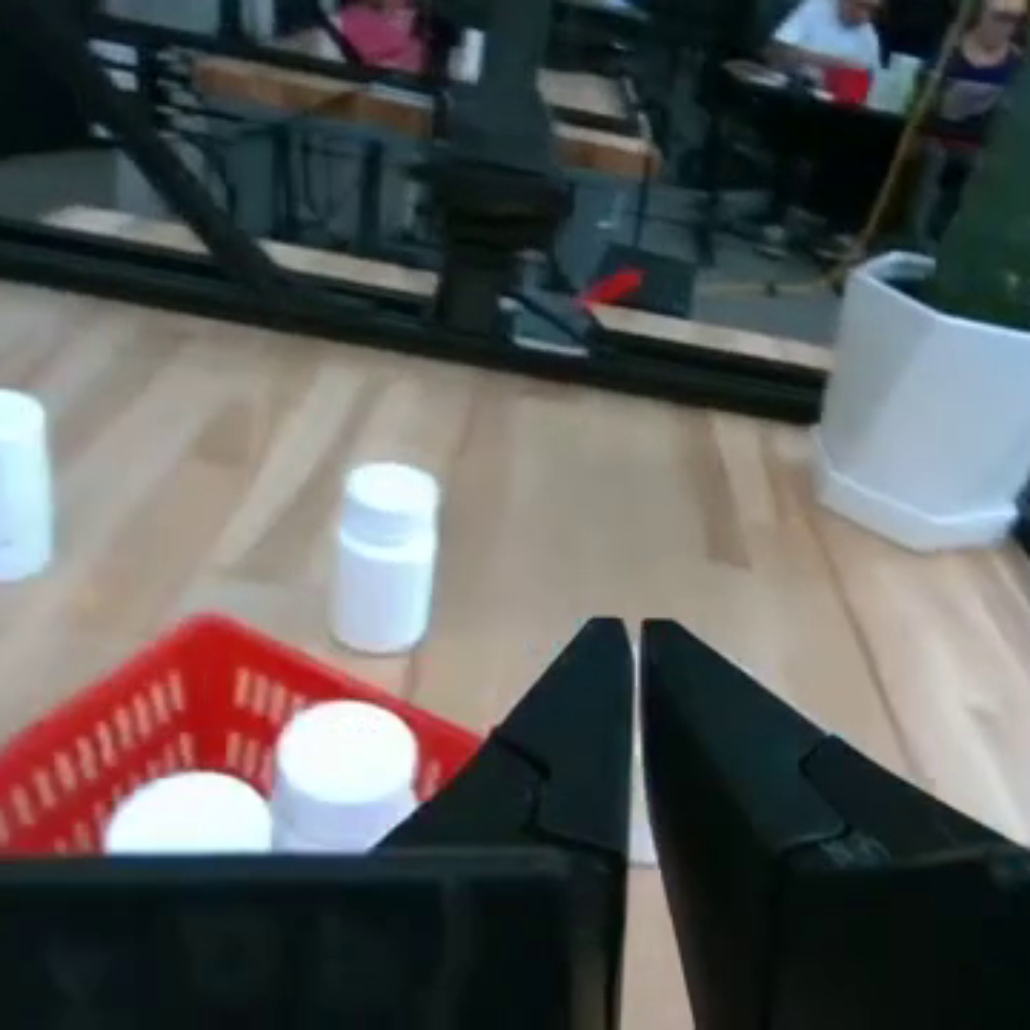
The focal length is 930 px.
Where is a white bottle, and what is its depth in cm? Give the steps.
Position in the image: (376, 599)
Edges: (376, 654), (393, 463)
Span in pixels = √((393 - 376)² + (654 - 463)²) = 192 px
Physical span ≈ 7.9 cm
Distance = focal length × physical span / span in pixels = 930 × 7.9 / 192 = 38.3 cm
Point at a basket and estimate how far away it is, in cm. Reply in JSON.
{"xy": [190, 710], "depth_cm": 30.1}
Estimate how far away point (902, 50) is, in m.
3.601
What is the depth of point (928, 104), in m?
3.517
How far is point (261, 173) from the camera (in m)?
1.576
